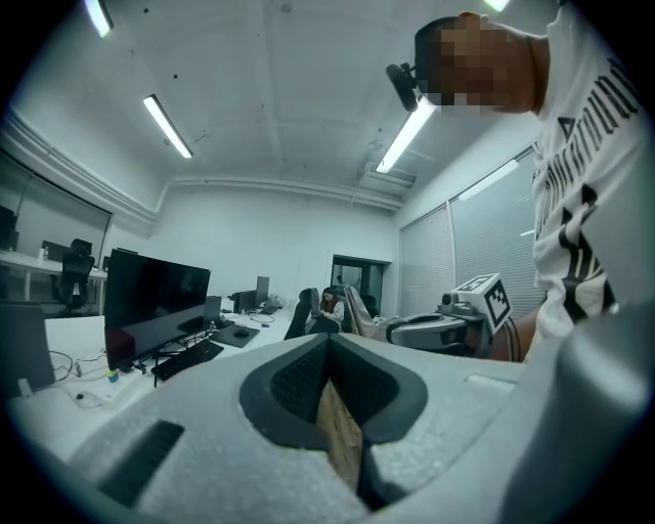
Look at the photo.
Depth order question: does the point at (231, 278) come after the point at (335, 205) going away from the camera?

No

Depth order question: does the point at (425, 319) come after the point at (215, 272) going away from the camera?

No

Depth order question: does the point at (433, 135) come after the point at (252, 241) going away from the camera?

No

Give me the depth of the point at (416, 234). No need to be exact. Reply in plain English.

I'd say 8 feet.

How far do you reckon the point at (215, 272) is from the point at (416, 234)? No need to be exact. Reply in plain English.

~12 feet

